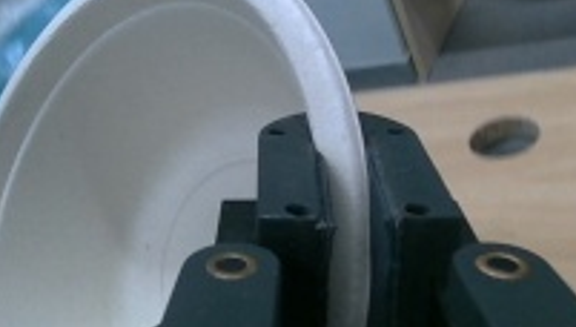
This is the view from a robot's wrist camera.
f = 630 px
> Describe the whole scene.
A black two-jaw gripper is closed on the rim of a white bowl, which is tilted and fills the left side of the view. Behind it on the right is a light wooden surface with a round hole. Grey surfaces are visible in the background, with something blue in the top left corner.
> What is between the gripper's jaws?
The rim of the white bowl is between the gripper's jaws.
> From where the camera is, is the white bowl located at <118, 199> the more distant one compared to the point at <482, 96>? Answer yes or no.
no
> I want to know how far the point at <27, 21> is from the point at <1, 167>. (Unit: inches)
Straight-line distance, the point at <27, 21> to the point at <1, 167>: 3.0 inches.
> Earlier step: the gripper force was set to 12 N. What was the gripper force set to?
The gripper force was set to 12 N.
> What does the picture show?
A black robotic gripper holds a white bowl by its rim above a light wooden surface.
